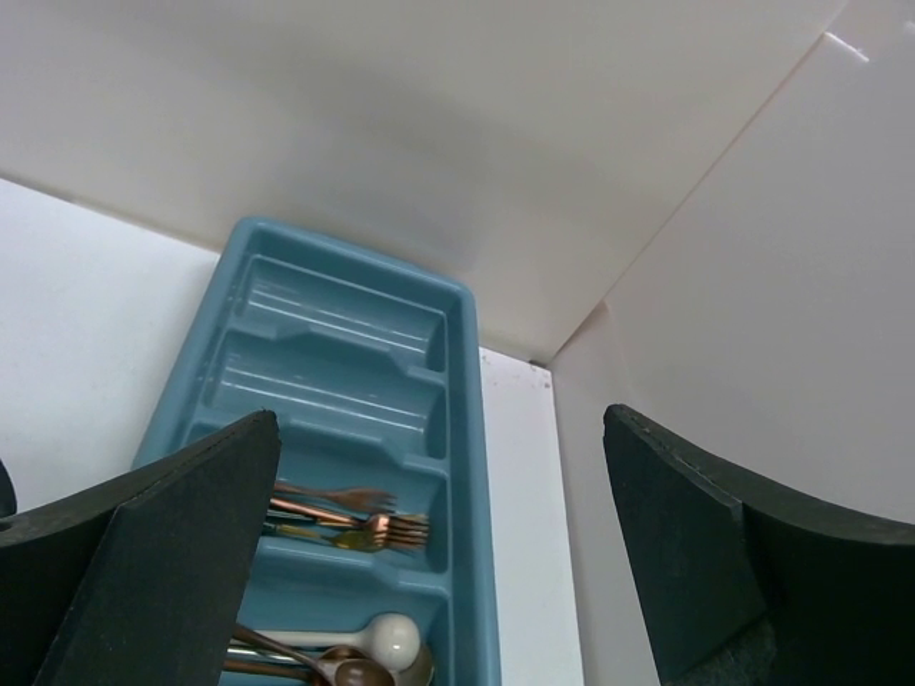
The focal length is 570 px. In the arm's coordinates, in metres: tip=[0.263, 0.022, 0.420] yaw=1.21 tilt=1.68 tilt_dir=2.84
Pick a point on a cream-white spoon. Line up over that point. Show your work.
Cream-white spoon: at (375, 638)
Going straight down, the gripper lands: below the image
Error right in the image ≈ 0.091 m
Error up in the image ≈ 0.077 m
Image right, in the arm's axes = (cos(yaw), sin(yaw)) = (cos(1.21), sin(1.21)) = (0.353, 0.936)
Image up, in the arm's axes = (-sin(yaw), cos(yaw)) = (-0.936, 0.353)
Move = error right * image right + error up * image up = 0.091 * (0.353, 0.936) + 0.077 * (-0.936, 0.353) = (-0.040, 0.112) m
Goal = tip + move = (0.263, 0.022) + (-0.040, 0.112) = (0.223, 0.134) m
Length of the move = sqrt((-0.040)^2 + 0.112^2) = 0.119 m
Lined up already (within 0.02 m)? 0.119 >= 0.02, so no
